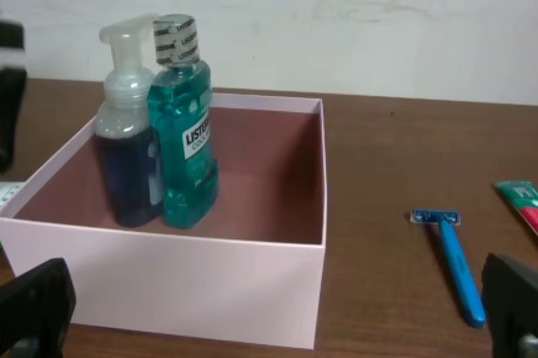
if the hand moves 51 cm straight ahead, does it still fall short of the mouthwash bottle at <180, 91> no
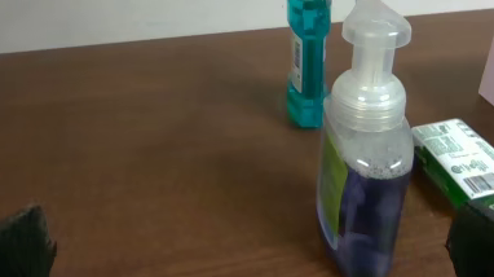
if the hand moves 40 cm straight ahead, does it still fall short of the soap box at <467, 167> no
